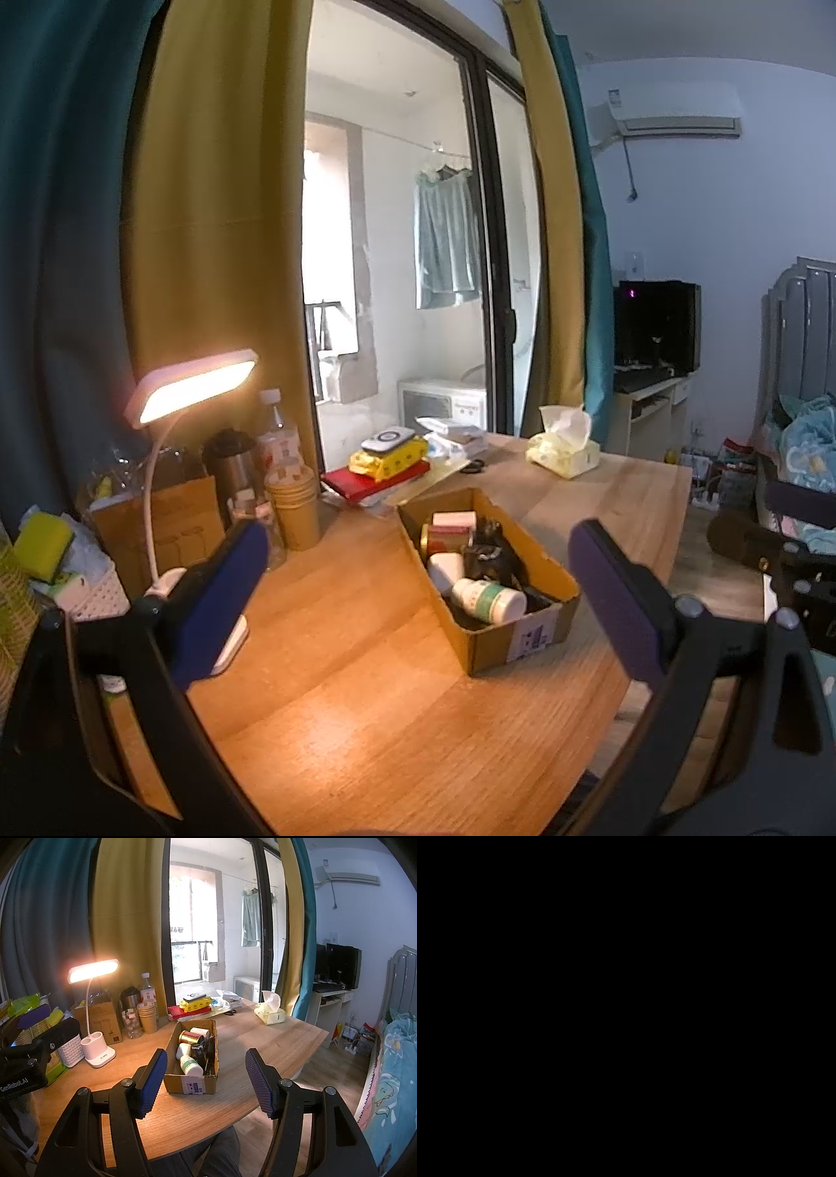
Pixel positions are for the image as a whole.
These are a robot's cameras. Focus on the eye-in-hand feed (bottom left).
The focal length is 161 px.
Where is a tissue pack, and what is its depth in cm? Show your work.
Location: (271, 1012)
Endpoints: (264, 1024), (278, 995)
Size in the image = sqrt((278 - 264)^2 + (1024 - 995)^2) = 32 px
Real size: about 12.5 cm
Distance = focal length * real size / size in the image = 161 * 12.5 / 32 = 62.9 cm
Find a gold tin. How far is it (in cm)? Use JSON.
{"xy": [190, 1038], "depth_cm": 46.7}
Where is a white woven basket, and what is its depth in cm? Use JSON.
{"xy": [70, 1052], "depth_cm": 37.5}
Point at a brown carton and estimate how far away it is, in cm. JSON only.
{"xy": [100, 1018], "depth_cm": 48.4}
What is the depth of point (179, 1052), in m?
0.44
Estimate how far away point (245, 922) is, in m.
1.86
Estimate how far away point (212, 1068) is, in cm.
39.6
